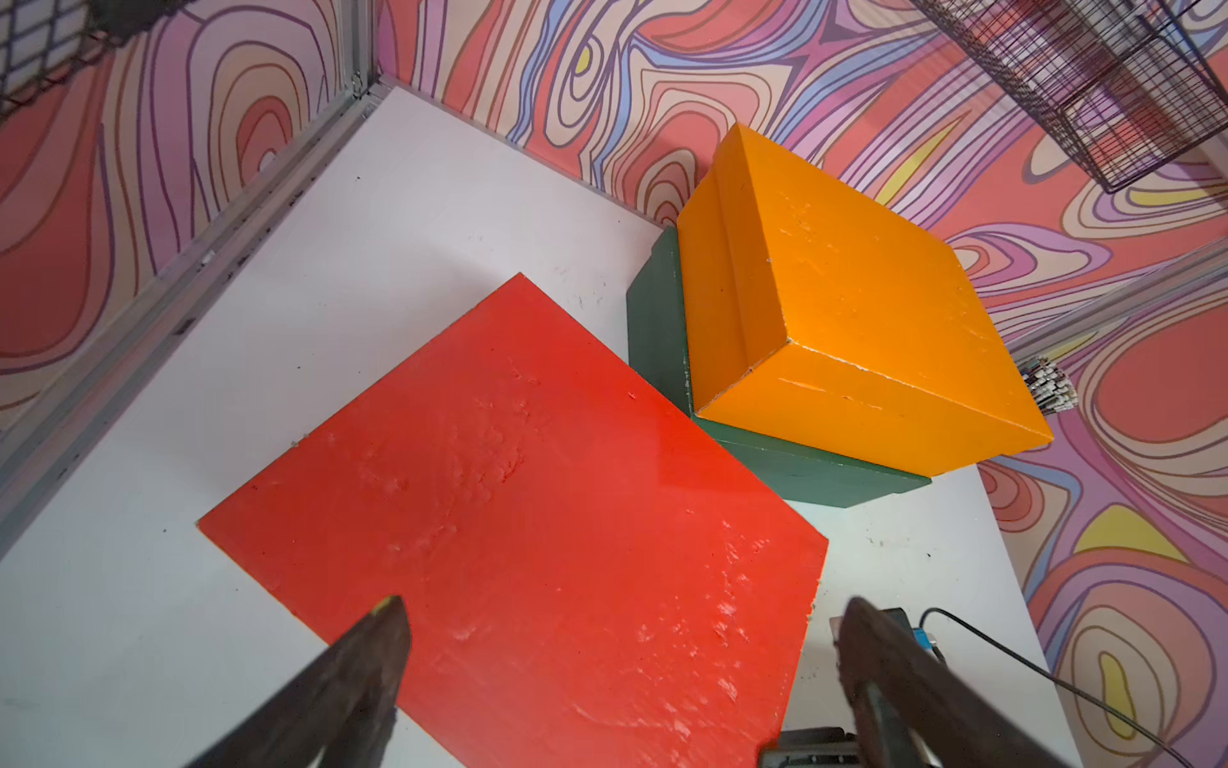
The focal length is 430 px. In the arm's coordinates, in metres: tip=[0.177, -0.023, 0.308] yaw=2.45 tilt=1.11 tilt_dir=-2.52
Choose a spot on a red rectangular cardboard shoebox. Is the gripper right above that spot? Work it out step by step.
Red rectangular cardboard shoebox: at (531, 498)
Where the gripper would land: (465, 652)
Error right in the image: about 0.027 m
Error up in the image: about 0.079 m
Image right, in the arm's axes = (cos(yaw), sin(yaw)) = (cos(2.45), sin(2.45)) = (-0.770, 0.638)
Image up, in the arm's axes = (-sin(yaw), cos(yaw)) = (-0.638, -0.770)
Move = error right * image right + error up * image up = 0.027 * (-0.770, 0.638) + 0.079 * (-0.638, -0.770) = (-0.071, -0.044) m
Goal = tip + move = (0.177, -0.023) + (-0.071, -0.044) = (0.106, -0.067) m
Distance to move = sqrt((-0.071)^2 + (-0.044)^2) = 0.084 m
Lined up (within 0.02 m)? 0.084 >= 0.02, so no
